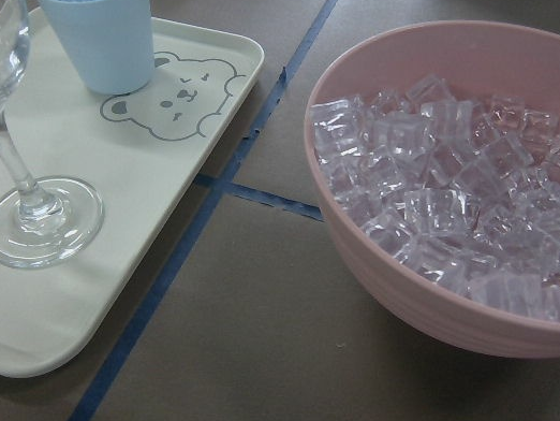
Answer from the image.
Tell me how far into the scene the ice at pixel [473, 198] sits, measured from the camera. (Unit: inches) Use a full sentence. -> The distance from the camera to the ice at pixel [473, 198] is 10.9 in.
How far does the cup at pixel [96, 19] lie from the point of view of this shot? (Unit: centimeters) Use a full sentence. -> The z-distance from the camera to the cup at pixel [96, 19] is 34.0 cm.
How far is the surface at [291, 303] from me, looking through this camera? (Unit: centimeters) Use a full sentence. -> Looking through the camera, the surface at [291, 303] is about 28.2 cm away.
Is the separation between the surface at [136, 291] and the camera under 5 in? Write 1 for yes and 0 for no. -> 0
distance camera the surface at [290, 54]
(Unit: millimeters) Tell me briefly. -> The depth of the surface at [290, 54] is 435 mm.
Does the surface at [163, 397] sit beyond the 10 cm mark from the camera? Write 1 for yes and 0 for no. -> 1
